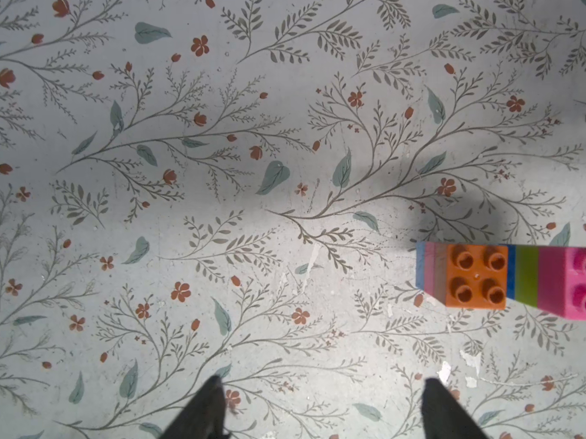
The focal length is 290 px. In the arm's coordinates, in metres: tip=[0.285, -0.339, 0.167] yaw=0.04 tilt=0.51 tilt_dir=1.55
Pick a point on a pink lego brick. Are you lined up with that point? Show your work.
Pink lego brick: at (584, 277)
Where the gripper would land: (326, 301)
Offset right in the image ≈ 0.117 m
Offset up in the image ≈ 0.031 m
Image right, in the arm's axes = (cos(yaw), sin(yaw)) = (cos(0.04), sin(0.04)) = (0.999, 0.040)
Image up, in the arm's axes = (-sin(yaw), cos(yaw)) = (-0.040, 0.999)
Move = offset right × image right + offset up × image up = 0.117 × (0.999, 0.040) + 0.031 × (-0.040, 0.999) = (0.116, 0.036) m
New position = tip + move = (0.285, -0.339) + (0.116, 0.036) = (0.401, -0.303) m
Length of the move = √(0.116² + 0.036²) = 0.121 m
Lined up (within 0.02 m)? 0.121 ≥ 0.02, so no
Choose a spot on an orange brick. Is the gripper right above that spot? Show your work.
Orange brick: at (476, 263)
Where the gripper would land: (326, 301)
Offset right in the image ≈ 0.078 m
Offset up in the image ≈ 0.037 m
Image right, in the arm's axes = (cos(yaw), sin(yaw)) = (cos(0.04), sin(0.04)) = (0.999, 0.040)
Image up, in the arm's axes = (-sin(yaw), cos(yaw)) = (-0.040, 0.999)
Move = offset right × image right + offset up × image up = 0.078 × (0.999, 0.040) + 0.037 × (-0.040, 0.999) = (0.076, 0.040) m
New position = tip + move = (0.285, -0.339) + (0.076, 0.040) = (0.361, -0.299) m
Length of the move = √(0.076² + 0.040²) = 0.086 m
Lined up (within 0.02 m)? 0.086 ≥ 0.02, so no
